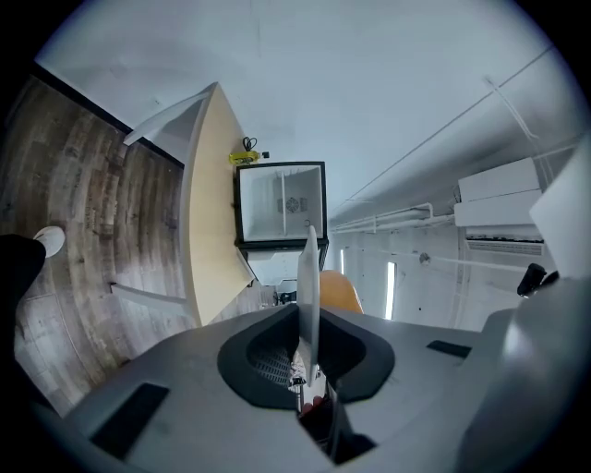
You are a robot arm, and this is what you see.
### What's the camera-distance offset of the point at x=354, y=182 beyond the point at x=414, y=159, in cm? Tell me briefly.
71.1 centimeters, approximately.

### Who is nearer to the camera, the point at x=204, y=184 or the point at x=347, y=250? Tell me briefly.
Looks like the point at x=204, y=184.

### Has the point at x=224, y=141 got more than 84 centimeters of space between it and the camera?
no

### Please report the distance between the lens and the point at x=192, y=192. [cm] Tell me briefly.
The depth is 36.6 centimeters.

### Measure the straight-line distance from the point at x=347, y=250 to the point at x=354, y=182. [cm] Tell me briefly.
That's roughly 392.9 centimeters.

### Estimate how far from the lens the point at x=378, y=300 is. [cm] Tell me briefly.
That's 363.5 centimeters.

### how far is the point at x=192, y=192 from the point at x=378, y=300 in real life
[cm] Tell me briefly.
Best guess: 475.2 centimeters.

